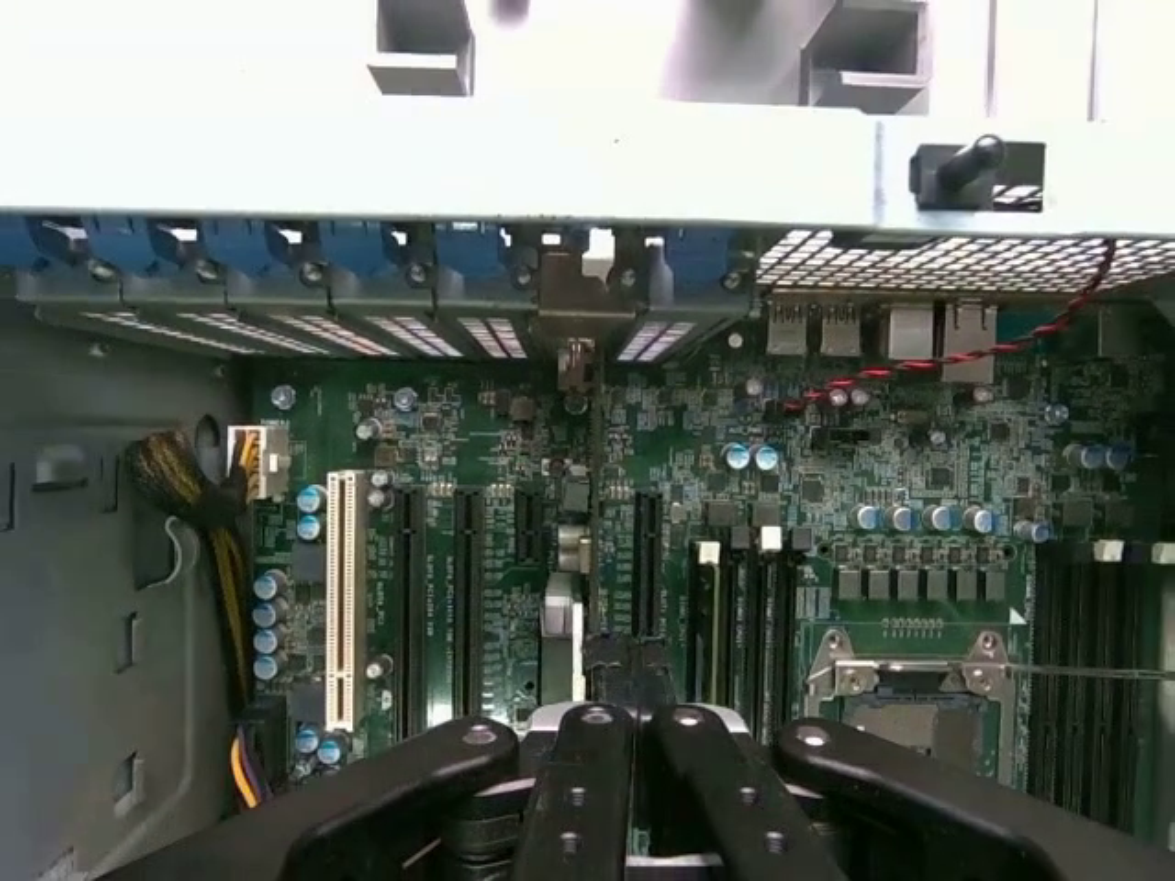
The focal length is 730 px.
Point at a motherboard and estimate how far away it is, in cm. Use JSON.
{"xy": [483, 522], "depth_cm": 25.1}
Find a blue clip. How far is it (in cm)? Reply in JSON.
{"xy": [254, 248], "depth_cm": 12.9}
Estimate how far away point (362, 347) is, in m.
0.217
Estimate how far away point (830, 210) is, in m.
0.102
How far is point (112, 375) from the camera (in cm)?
18.2
